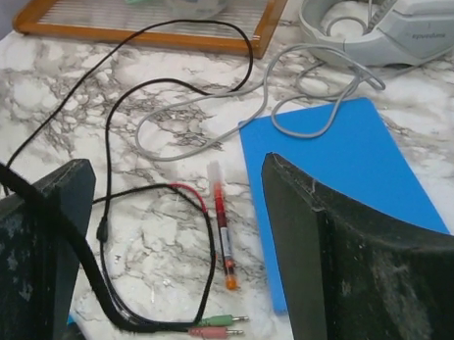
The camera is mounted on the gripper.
the way the white-and-black headphones near x=428, y=12 has to move sideways to be horizontally centred in the shot: left.
Horizontal move in the image needed to bring the red pen near x=213, y=167 to the blue folder near x=357, y=159: right.
In image terms, the vertical direction the red pen near x=213, y=167 must move to reach the white-and-black headphones near x=428, y=12 is up.
Sliding the blue folder near x=357, y=159 over to the white-and-black headphones near x=428, y=12 would move it in the image in this vertical direction: up.
